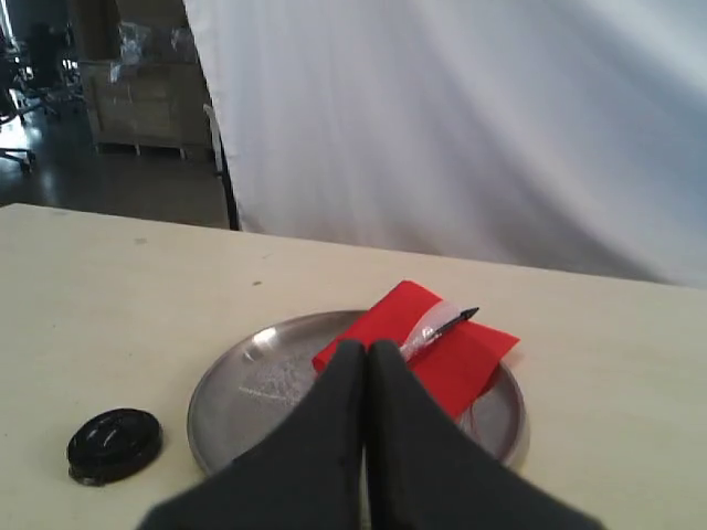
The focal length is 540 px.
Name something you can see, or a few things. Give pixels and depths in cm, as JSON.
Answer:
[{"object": "flag", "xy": [471, 356], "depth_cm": 47.4}, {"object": "tray", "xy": [236, 398], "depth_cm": 45.4}]

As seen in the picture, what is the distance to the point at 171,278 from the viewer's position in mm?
685

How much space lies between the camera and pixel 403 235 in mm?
1182

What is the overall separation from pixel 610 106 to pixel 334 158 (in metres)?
0.536

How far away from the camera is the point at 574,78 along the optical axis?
961 millimetres

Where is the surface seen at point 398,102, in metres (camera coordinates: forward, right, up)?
(1.076, 0.090, 0.278)

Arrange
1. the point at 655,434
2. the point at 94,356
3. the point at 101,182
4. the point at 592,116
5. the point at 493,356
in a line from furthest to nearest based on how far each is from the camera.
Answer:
the point at 101,182
the point at 592,116
the point at 94,356
the point at 493,356
the point at 655,434

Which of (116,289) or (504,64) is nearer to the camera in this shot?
(116,289)

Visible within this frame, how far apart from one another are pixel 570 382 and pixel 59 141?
539.1cm

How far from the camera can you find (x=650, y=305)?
0.583 metres

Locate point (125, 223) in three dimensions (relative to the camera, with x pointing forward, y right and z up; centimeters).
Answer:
(88.7, -36.8, 3.1)

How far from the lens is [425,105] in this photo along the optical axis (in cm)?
106.1

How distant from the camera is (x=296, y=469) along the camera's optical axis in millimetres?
67

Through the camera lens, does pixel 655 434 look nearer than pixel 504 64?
Yes

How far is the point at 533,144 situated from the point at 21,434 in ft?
2.969

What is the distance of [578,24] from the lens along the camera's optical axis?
0.928 metres

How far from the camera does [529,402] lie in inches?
17.45

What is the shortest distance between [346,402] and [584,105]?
39.86 inches
